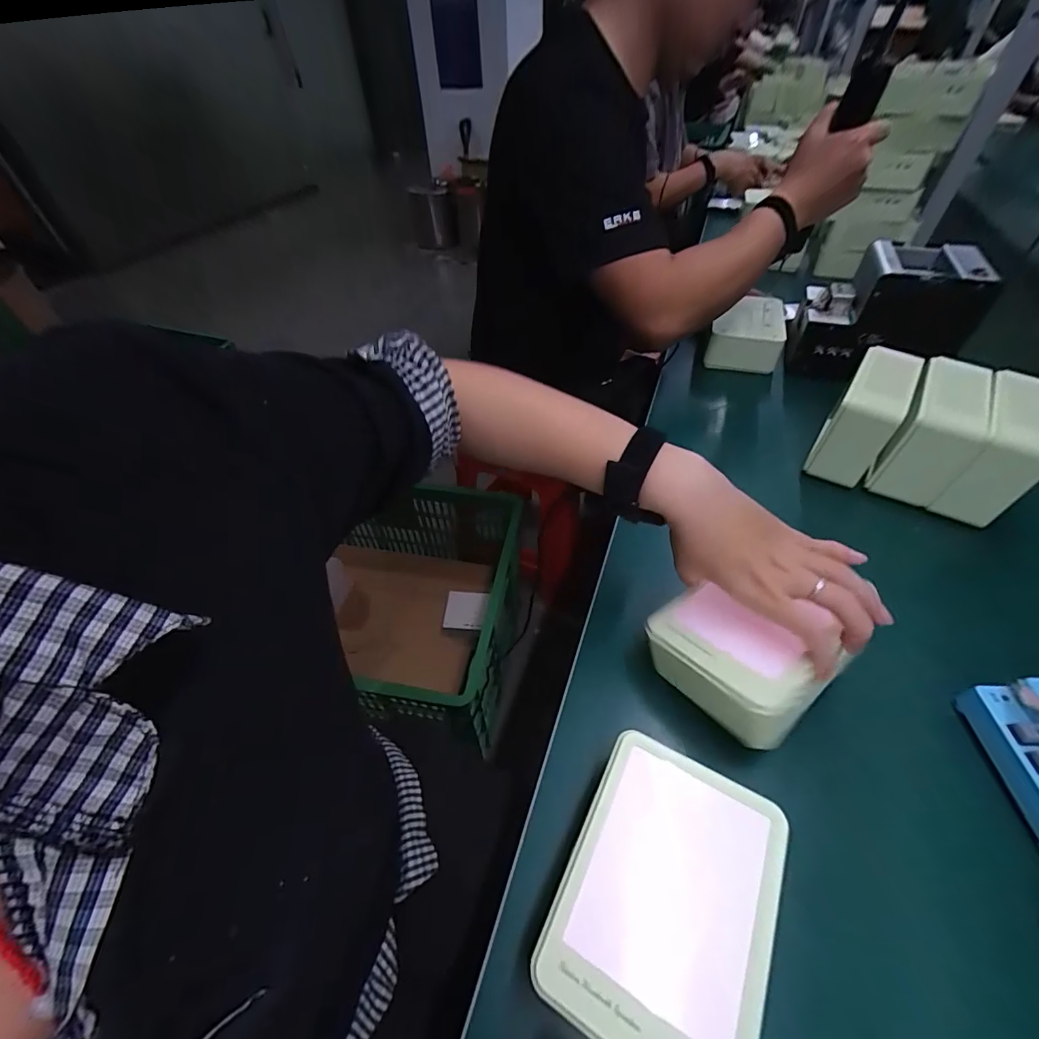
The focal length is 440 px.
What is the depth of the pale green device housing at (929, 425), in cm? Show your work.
Endpoints: (977, 366), (904, 503)
Real size ≈ 17.0 cm
Apparent size = √((977 - 904)² + (503 - 366)²) = 155 px
Distance = focal length · real size / apparent size = 440 · 17.0 / 155 = 48.3 cm
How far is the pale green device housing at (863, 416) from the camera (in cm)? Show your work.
Endpoints: (905, 353), (828, 482)
Real size ≈ 17.0 cm
Apparent size = √((905 - 828)² + (482 - 353)²) = 150 px
Distance = focal length · real size / apparent size = 440 · 17.0 / 150 = 49.9 cm
